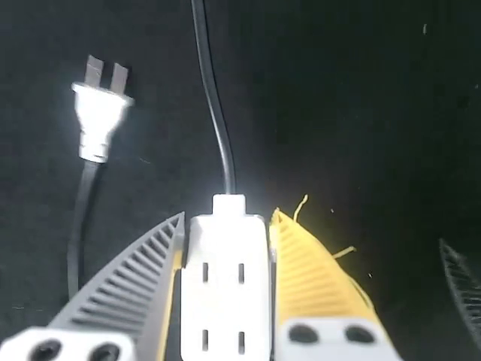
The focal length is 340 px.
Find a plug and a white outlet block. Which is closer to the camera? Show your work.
Plug: pixel (101, 108), depth ≈ 17.9 cm
White outlet block: pixel (226, 277), depth ≈ 11.8 cm
Compare the depths: 11.8 < 17.9
Answer: white outlet block
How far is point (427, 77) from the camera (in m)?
0.18
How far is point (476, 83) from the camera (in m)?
0.18
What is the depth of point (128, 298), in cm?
8.8
